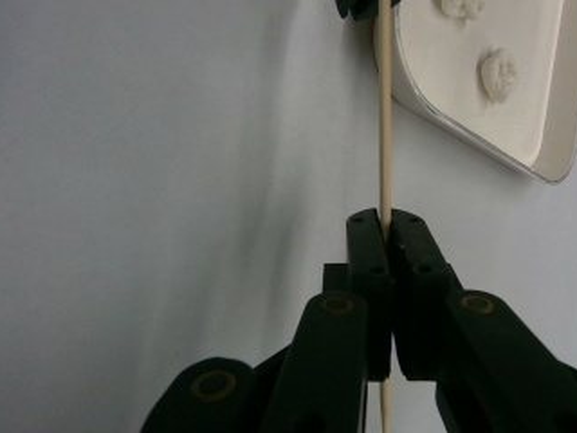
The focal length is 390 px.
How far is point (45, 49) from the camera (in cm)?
8.3
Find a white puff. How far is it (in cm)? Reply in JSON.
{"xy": [498, 67], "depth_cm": 17.7}
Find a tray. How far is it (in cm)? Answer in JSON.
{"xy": [522, 130], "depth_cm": 21.0}
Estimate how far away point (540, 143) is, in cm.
22.3
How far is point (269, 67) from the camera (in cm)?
11.7
